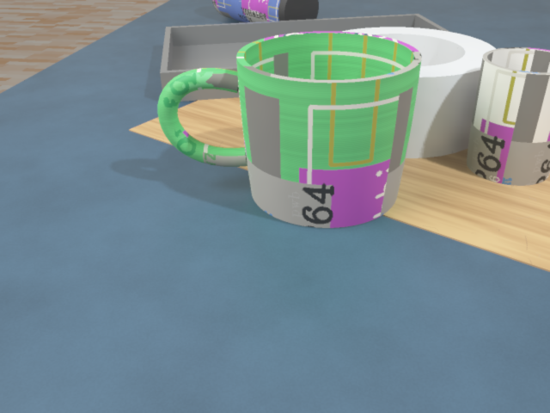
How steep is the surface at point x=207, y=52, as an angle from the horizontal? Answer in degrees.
0

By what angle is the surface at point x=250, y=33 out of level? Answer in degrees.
90

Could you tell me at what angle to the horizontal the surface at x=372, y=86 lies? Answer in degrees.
89

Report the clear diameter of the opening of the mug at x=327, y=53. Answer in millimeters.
77

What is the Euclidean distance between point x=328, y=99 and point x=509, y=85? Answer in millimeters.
103

